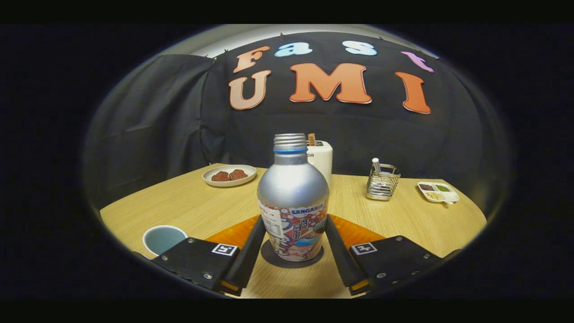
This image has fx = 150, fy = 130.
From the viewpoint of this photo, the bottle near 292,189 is 10 cm away.
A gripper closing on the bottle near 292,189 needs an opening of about 6 cm.
